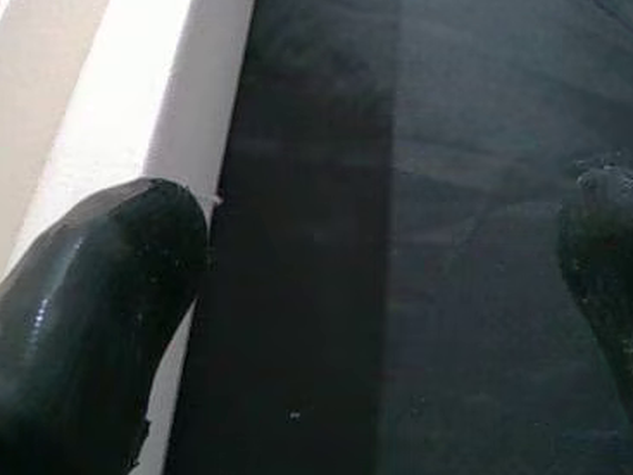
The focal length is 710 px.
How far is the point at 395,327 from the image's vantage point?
14.1 cm

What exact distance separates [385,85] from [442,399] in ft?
0.28

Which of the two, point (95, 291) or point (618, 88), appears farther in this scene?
point (618, 88)

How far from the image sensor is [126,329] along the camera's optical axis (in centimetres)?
7.3

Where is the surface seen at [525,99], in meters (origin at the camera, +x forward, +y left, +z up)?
(0.168, -0.051, 0.033)

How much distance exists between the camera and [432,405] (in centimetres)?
13.0

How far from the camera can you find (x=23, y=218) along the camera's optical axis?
0.482ft

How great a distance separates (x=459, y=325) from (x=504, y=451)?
0.03 m

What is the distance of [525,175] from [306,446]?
2.93 inches

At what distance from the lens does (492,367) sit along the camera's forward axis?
0.432ft

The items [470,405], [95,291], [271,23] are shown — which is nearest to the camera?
[95,291]

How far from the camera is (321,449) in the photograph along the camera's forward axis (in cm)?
13.0

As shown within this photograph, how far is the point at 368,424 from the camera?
0.429 feet

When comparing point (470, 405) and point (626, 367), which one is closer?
point (626, 367)

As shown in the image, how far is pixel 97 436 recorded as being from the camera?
2.63 inches

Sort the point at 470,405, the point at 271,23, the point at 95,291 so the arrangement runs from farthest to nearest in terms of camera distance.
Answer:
the point at 271,23
the point at 470,405
the point at 95,291

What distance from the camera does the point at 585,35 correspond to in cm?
17.8

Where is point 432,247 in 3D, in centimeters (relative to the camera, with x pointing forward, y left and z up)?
(14.9, -2.4, -0.2)

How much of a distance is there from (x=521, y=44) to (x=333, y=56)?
0.05 metres

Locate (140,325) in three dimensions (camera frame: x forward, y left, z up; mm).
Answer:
(77, 19, -9)

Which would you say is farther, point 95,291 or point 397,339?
point 397,339

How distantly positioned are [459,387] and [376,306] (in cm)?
2.3
